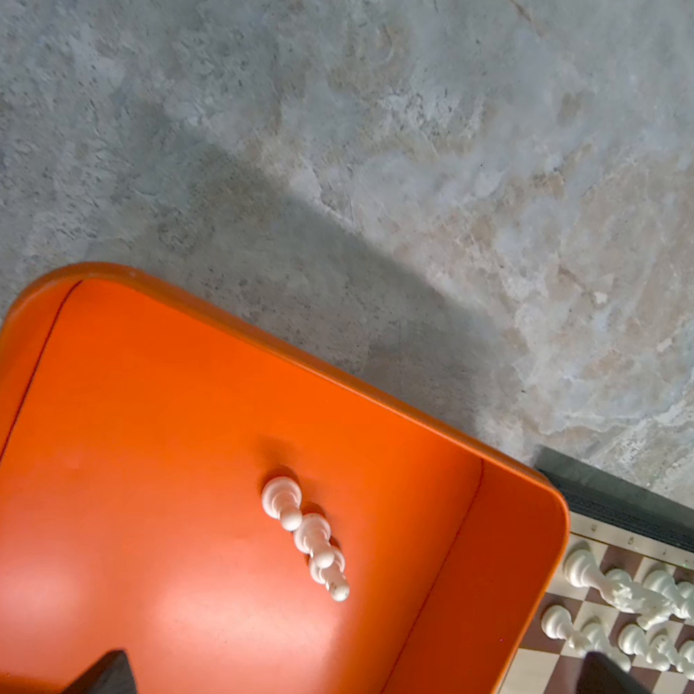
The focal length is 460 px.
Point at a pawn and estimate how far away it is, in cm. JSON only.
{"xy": [283, 495], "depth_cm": 18.0}
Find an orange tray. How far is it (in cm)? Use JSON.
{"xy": [100, 538], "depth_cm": 16.8}
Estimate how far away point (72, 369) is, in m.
0.15
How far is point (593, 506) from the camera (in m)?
0.23
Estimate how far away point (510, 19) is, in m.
0.18
